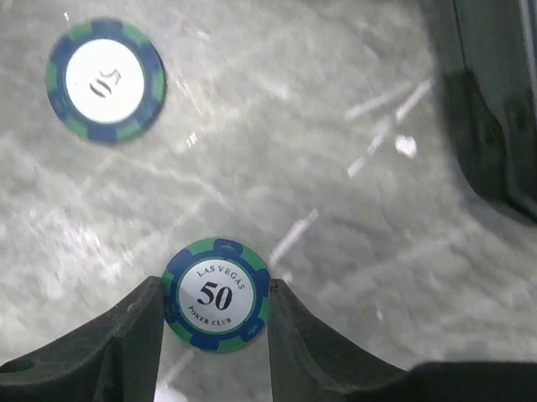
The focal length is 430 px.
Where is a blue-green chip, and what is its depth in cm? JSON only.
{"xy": [216, 276], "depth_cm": 15.1}
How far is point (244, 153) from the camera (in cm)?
14.8
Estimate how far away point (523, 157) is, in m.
0.10
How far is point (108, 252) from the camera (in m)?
0.15
